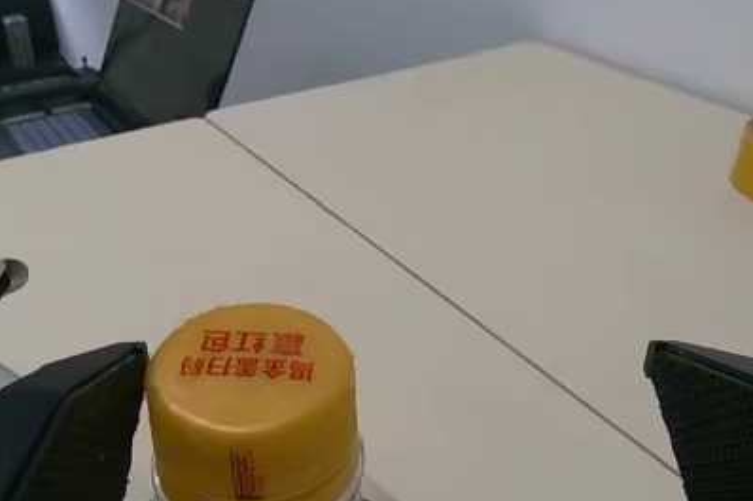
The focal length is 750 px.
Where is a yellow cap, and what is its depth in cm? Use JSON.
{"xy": [252, 380], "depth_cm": 9.3}
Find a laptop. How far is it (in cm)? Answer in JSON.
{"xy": [182, 19], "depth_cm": 93.2}
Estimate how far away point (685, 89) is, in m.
0.71
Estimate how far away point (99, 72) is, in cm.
102.3
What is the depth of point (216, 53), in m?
0.89
